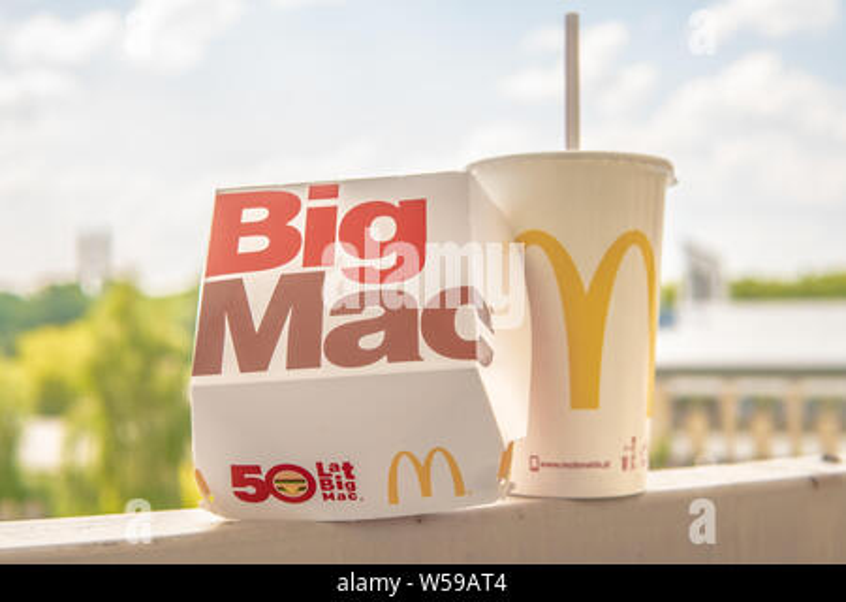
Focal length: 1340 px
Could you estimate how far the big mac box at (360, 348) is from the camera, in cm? 53.7 cm
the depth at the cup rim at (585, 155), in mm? 580 mm
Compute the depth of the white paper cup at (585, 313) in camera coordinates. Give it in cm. 58.2 cm
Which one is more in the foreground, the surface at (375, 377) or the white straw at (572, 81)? The surface at (375, 377)
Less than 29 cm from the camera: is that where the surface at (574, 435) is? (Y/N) N
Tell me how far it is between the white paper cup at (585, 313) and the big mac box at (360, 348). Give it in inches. 4.2 in
